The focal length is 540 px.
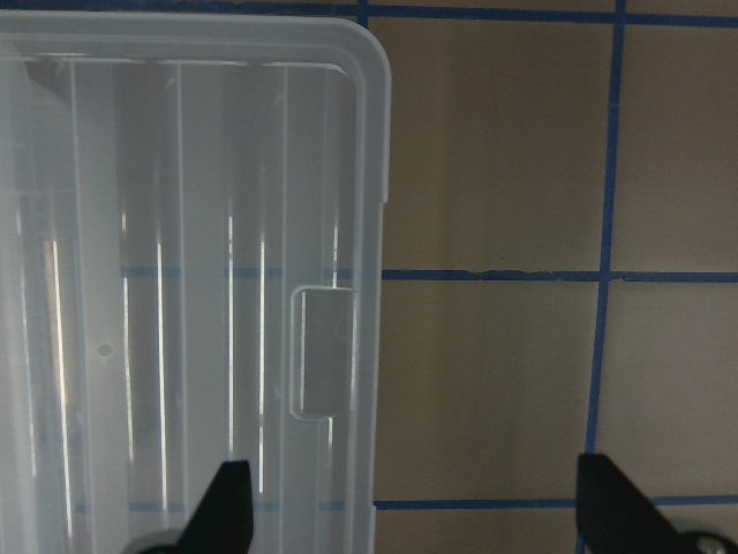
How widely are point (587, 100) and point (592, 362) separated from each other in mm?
252

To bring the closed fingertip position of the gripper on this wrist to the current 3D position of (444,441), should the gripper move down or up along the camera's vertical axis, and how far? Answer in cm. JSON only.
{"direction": "down", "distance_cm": 10.8}

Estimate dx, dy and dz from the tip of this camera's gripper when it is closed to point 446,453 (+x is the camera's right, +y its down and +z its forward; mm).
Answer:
(64, 120, 383)

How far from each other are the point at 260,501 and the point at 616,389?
37.6 cm

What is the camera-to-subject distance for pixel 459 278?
1.696 feet

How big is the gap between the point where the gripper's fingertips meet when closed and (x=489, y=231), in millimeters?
379

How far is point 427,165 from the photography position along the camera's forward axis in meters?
0.500

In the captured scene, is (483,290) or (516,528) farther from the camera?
(516,528)

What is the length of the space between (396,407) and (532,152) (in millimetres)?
278

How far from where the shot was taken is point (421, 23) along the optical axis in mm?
480

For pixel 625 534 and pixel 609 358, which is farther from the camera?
pixel 609 358

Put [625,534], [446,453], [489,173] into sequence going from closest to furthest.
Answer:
[625,534]
[489,173]
[446,453]

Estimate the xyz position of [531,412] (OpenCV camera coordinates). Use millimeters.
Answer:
(160, 136, 540)

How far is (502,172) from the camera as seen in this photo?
0.503 meters

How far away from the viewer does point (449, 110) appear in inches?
19.41

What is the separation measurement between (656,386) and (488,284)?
0.670 ft

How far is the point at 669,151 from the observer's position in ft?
1.662

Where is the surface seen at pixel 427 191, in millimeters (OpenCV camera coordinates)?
(52, -81, 503)

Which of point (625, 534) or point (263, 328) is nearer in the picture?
point (625, 534)

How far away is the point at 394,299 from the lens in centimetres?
51.7

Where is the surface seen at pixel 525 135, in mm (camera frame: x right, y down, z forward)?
(143, -132, 499)

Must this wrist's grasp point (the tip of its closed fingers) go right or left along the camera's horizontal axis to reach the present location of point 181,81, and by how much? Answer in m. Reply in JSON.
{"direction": "left", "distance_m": 0.181}

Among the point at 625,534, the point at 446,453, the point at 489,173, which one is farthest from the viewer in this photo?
the point at 446,453

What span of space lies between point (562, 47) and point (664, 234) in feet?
0.667

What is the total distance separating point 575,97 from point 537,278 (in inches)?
6.76

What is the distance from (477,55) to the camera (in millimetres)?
487

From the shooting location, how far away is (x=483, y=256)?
1.688 ft
